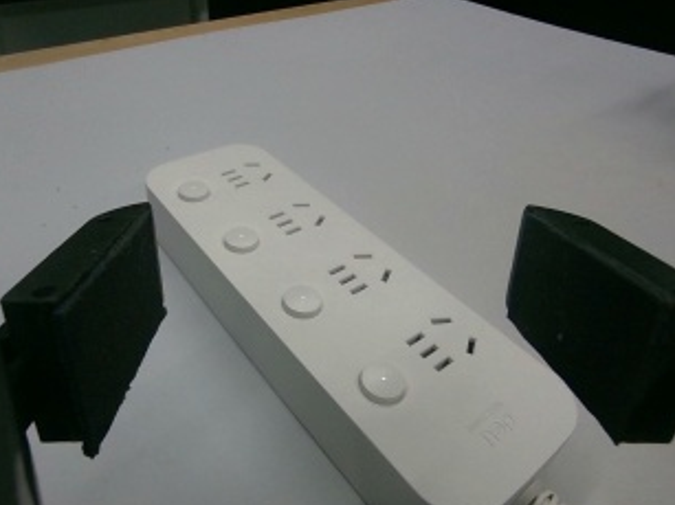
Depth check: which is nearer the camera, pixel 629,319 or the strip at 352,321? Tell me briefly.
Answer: Pixel 629,319, I think.
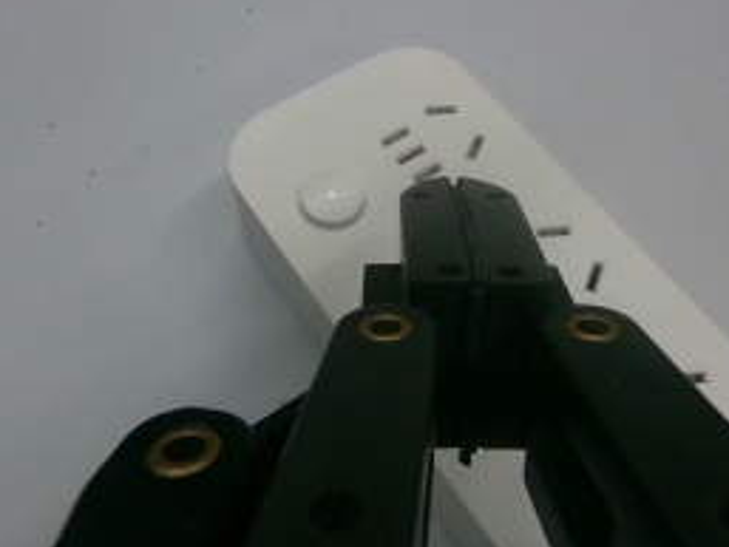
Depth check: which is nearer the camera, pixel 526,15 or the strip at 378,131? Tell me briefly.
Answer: The strip at 378,131, I think.
